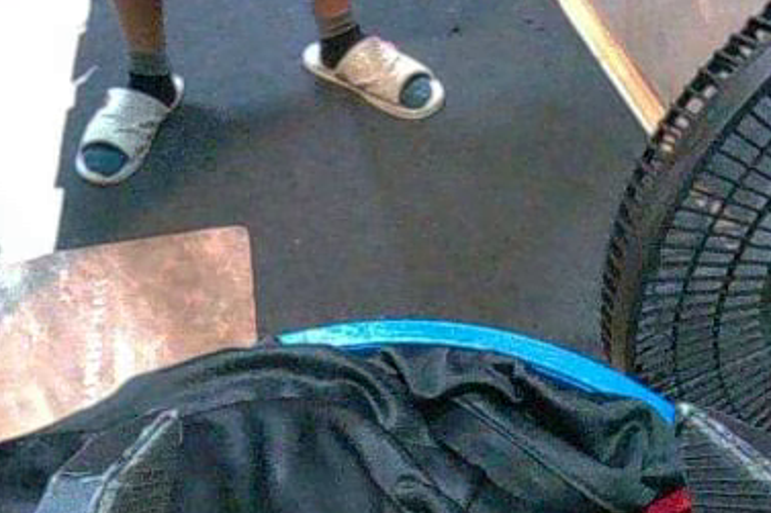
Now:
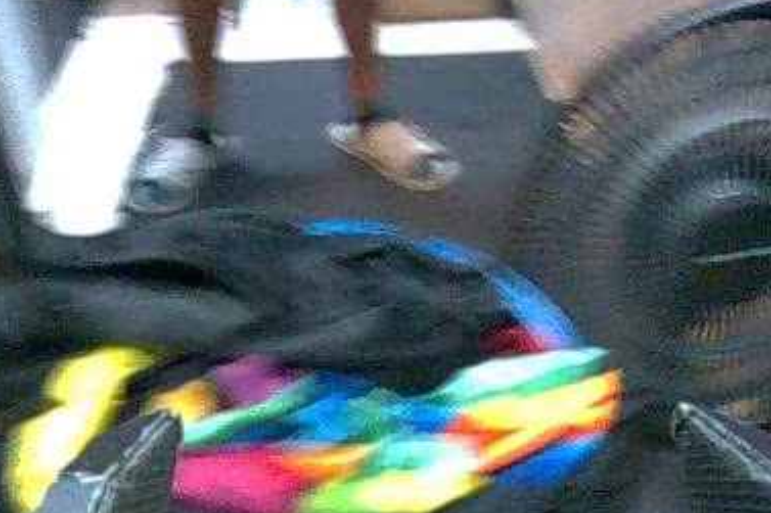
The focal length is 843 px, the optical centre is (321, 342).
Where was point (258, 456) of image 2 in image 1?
out of view
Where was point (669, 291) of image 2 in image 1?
out of view
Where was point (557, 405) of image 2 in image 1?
out of view
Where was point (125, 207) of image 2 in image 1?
[70, 177]
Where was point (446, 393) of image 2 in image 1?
out of view
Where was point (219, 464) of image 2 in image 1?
out of view
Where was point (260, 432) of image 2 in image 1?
out of view
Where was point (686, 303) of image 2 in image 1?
out of view
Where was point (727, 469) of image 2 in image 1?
on the gripper
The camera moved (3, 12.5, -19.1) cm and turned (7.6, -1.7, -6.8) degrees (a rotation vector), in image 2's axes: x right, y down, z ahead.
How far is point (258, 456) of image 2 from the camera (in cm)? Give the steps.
Same point in image 1: out of view, so can't triangulate
Estimated depth ≈ 36.0 cm
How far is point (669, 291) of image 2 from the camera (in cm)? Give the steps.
Same point in image 1: out of view, so can't triangulate
Estimated depth ≈ 62.0 cm
